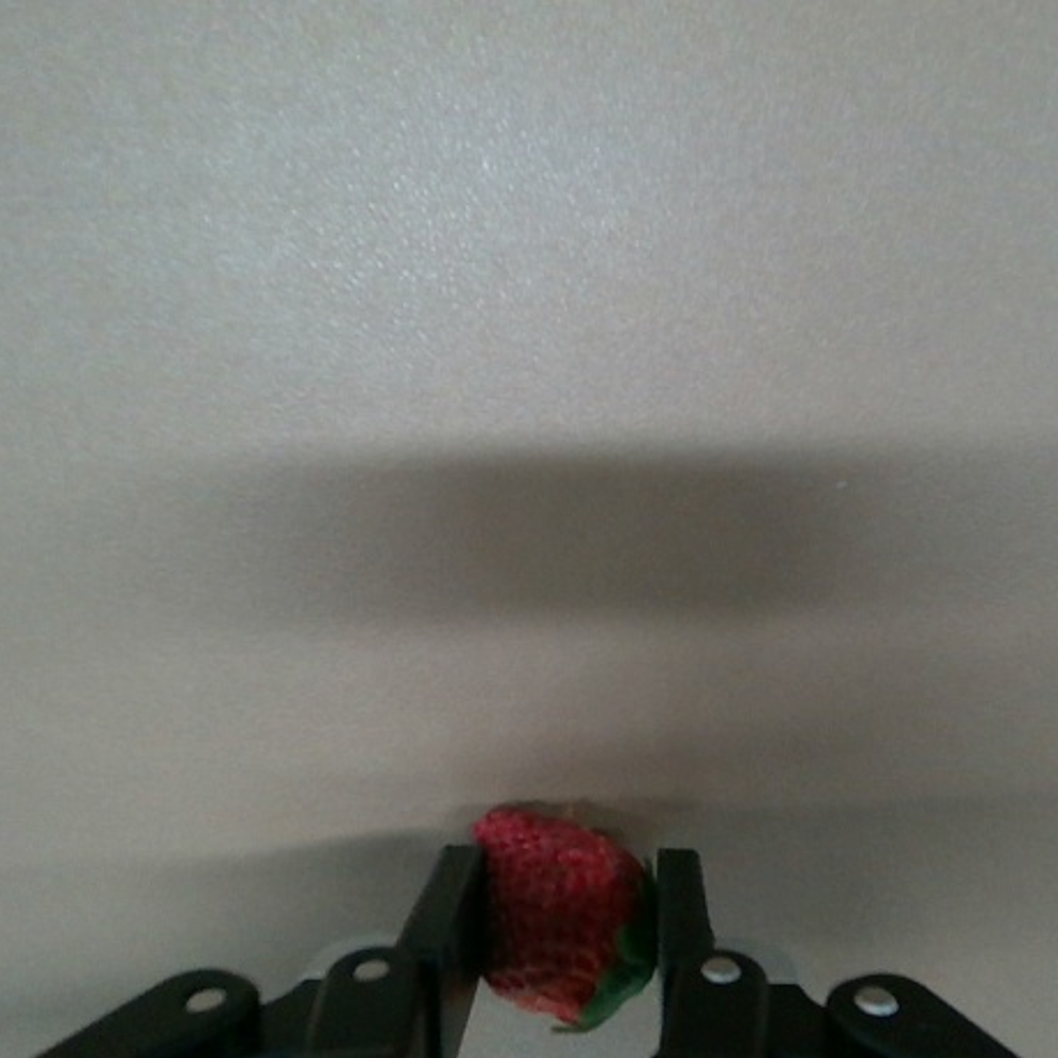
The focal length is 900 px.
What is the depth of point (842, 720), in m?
0.161
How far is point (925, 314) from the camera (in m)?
0.145
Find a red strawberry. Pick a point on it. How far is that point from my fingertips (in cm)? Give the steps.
Where the fingertips would meet: at (566, 900), depth ≈ 16.4 cm
Red strawberry: at (547, 918), depth ≈ 14.3 cm
Ahead = object depth − fingertip depth = 14.3 − 16.4 = -2.1 cm
Right of the fingertips ≈ -0.2 cm
Down from the fingertips ≈ -0.5 cm
Total distance = √(ahead² + right² + down²) = √((-2.1)² + (-0.2)² + (-0.5)²) = 2.2 cm
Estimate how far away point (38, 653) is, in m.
0.150
